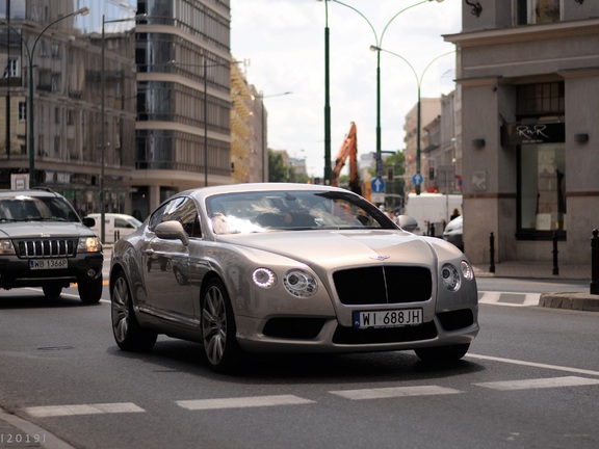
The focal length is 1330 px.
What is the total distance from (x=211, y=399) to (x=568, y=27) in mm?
23491

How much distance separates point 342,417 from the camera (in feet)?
25.8

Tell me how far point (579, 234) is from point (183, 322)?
21201 millimetres

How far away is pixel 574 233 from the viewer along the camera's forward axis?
31.0 meters

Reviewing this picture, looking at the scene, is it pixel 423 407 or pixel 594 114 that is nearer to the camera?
pixel 423 407

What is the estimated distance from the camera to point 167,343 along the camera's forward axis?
13.4 m

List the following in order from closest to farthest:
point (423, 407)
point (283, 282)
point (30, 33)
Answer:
point (423, 407)
point (283, 282)
point (30, 33)

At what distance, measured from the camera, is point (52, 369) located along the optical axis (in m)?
11.0

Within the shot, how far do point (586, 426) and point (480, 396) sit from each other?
1374 millimetres

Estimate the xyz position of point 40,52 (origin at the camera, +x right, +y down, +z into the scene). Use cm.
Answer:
(-1484, -984, 7638)

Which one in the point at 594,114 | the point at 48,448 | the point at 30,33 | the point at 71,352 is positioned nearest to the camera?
the point at 48,448

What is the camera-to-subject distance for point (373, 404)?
27.5 ft

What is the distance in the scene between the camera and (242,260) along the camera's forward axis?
9.97 meters

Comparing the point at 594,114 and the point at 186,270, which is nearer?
the point at 186,270

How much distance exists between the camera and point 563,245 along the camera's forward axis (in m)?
31.6

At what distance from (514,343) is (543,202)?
20543 mm

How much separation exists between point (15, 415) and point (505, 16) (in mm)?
25770

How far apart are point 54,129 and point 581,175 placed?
172 ft

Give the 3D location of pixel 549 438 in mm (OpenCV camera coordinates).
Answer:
(1308, 1117, 6971)

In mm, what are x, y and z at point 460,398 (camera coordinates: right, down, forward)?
(1036, 1123, 8597)

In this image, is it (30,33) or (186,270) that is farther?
(30,33)

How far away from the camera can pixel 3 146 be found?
73765 mm

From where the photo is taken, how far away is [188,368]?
1082 cm
